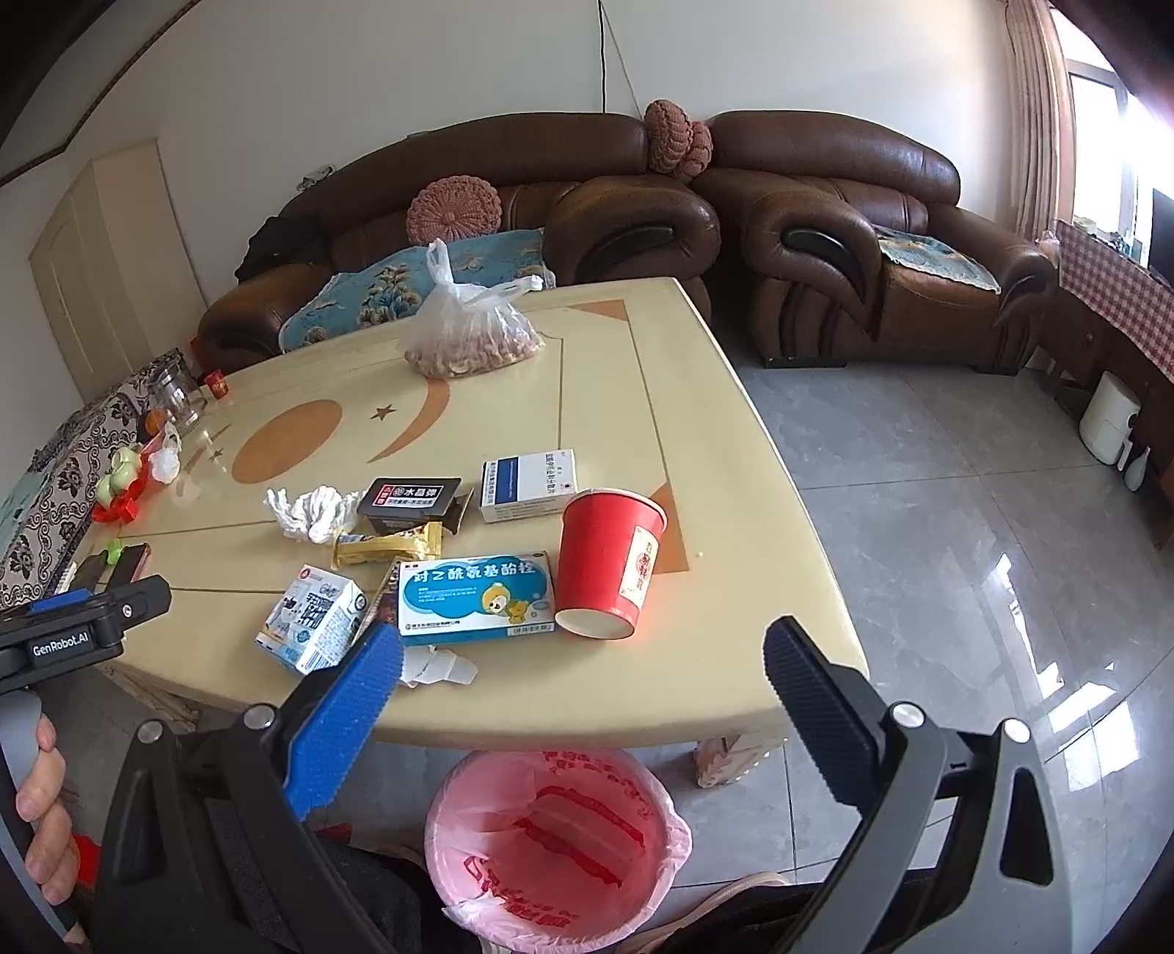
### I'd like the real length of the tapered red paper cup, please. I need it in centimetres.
10.2 cm

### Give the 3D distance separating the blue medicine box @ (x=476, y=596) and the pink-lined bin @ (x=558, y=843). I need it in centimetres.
50.4 cm

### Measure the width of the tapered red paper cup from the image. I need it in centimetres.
6.2 cm

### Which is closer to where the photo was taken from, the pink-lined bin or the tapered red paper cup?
The tapered red paper cup

